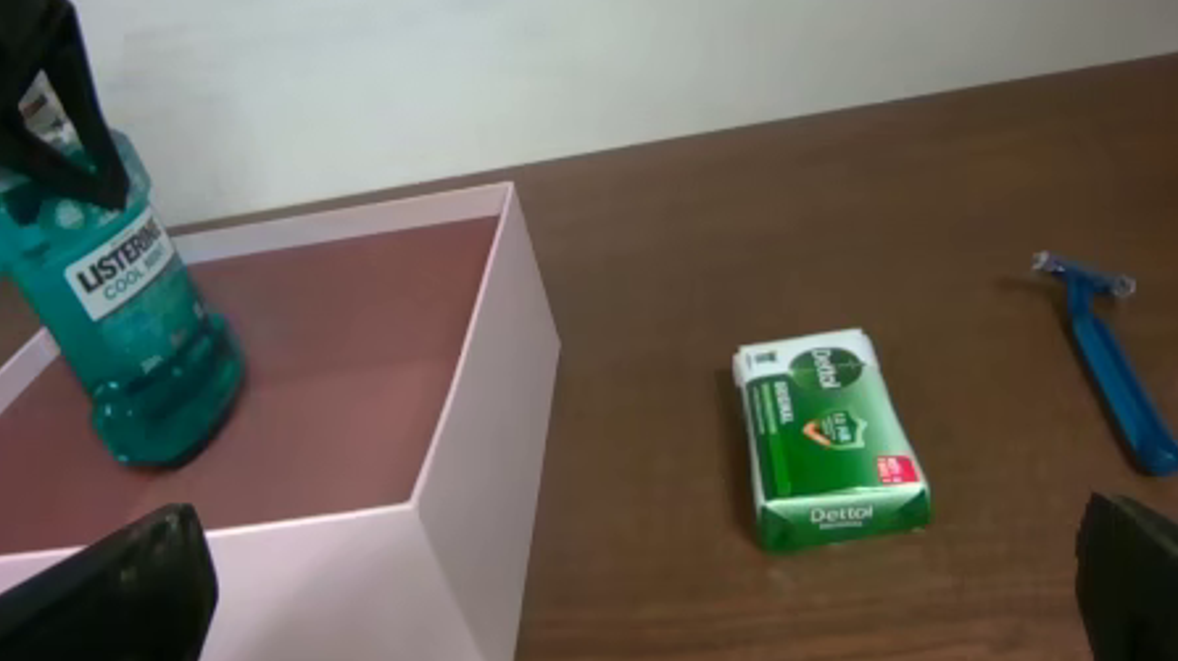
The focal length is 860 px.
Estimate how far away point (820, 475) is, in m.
0.289
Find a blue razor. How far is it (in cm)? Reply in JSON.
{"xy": [1152, 449], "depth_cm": 29.3}
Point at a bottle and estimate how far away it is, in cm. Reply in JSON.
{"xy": [88, 256], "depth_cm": 32.9}
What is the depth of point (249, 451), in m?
0.403
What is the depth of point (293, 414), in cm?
42.1
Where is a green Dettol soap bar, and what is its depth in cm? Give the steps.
Location: (836, 472)
Endpoints: (753, 450), (898, 426)
Size in pixels = √((898 - 753)² + (450 - 426)²) = 147 px
Real size ≈ 5.2 cm
Distance from the camera = focal length · real size / size in pixels = 860 · 5.2 / 147 = 30.4 cm
